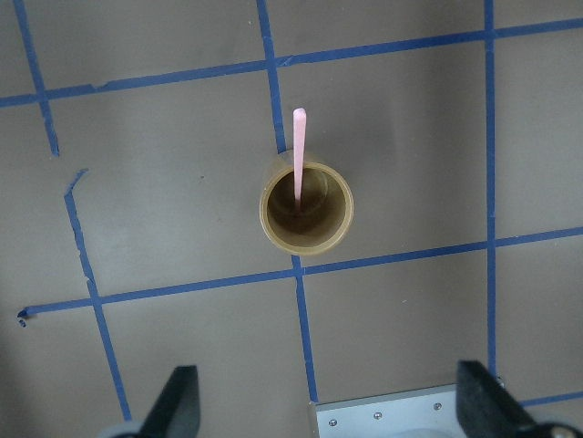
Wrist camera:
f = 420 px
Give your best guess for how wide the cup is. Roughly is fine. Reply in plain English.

8 cm wide.

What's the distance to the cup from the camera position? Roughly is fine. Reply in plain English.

42 cm, roughly.

